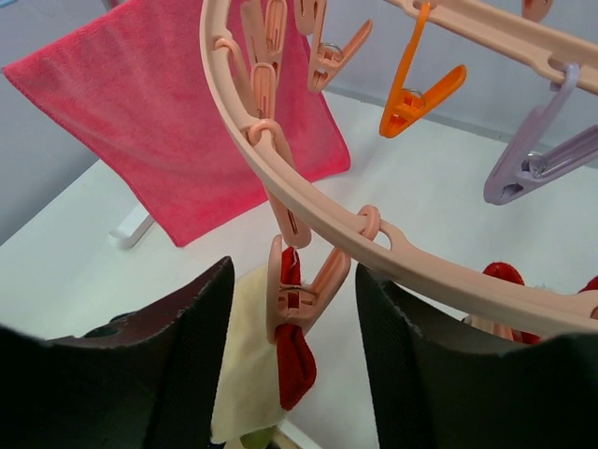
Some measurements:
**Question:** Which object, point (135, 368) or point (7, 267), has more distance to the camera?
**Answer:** Point (7, 267).

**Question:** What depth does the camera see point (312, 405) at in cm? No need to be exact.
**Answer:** About 38 centimetres.

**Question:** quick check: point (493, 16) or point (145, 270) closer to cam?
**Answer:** Point (493, 16).

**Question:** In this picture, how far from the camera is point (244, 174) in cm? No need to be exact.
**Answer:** About 51 centimetres.

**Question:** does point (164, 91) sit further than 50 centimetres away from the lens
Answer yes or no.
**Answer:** No.

